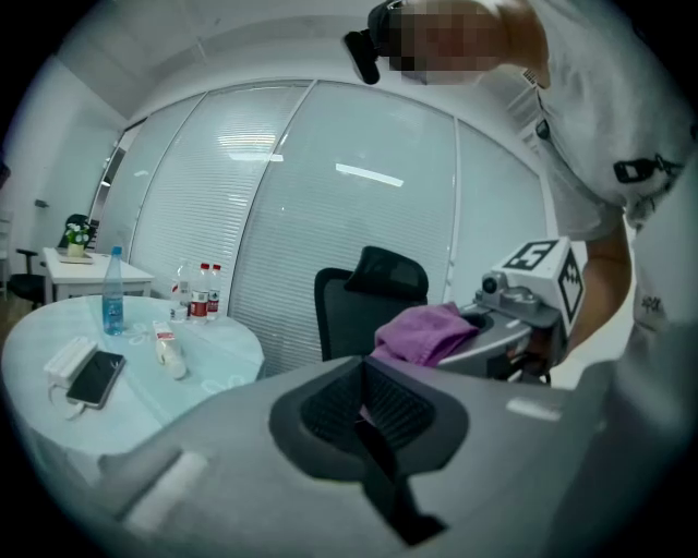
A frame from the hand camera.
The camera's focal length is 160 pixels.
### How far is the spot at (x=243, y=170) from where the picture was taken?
70cm

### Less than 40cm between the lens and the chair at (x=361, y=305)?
no

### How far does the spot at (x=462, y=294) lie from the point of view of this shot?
85cm

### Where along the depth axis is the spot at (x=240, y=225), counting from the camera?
69cm

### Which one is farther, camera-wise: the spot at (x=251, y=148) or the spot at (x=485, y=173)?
the spot at (x=485, y=173)

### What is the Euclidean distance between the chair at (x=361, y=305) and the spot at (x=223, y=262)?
67cm

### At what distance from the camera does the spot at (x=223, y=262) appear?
67cm

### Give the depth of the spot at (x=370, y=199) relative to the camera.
78cm

